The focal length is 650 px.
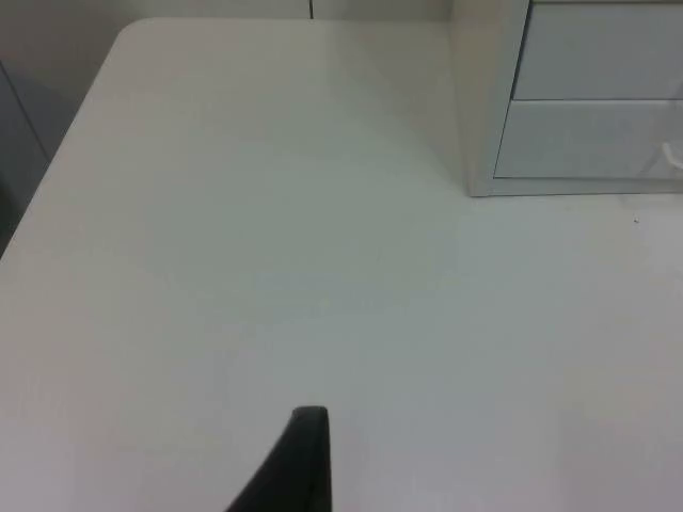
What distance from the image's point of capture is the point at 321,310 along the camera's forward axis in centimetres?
48.3

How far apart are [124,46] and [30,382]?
414mm

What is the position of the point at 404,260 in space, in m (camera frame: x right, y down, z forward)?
(0.046, -0.005, 0.511)

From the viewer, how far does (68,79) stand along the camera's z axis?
806 millimetres

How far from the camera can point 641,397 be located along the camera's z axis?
435 millimetres

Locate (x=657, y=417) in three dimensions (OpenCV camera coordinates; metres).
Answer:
(0.201, 0.097, 0.426)

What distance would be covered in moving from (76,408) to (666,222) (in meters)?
0.46

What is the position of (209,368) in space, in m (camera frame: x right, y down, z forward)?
(-0.094, 0.070, 0.452)

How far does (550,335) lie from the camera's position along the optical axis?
46.0 centimetres

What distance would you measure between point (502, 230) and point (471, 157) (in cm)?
6.9

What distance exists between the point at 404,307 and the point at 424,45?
1.128 ft

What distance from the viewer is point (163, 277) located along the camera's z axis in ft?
1.65

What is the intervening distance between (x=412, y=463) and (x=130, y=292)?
0.24 metres

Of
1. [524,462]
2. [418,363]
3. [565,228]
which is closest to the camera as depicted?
[524,462]

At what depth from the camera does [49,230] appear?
53.6 cm

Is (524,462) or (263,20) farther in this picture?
(263,20)

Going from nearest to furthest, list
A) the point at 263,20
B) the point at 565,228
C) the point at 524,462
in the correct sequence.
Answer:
the point at 524,462 < the point at 565,228 < the point at 263,20

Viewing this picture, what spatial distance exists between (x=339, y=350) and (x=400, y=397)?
56mm

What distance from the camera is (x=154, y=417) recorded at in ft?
1.40

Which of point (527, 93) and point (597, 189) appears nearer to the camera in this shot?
point (527, 93)

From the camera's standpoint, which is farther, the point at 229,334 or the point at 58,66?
the point at 58,66

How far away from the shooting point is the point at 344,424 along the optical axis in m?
0.42

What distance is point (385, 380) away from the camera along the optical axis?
1.462 ft
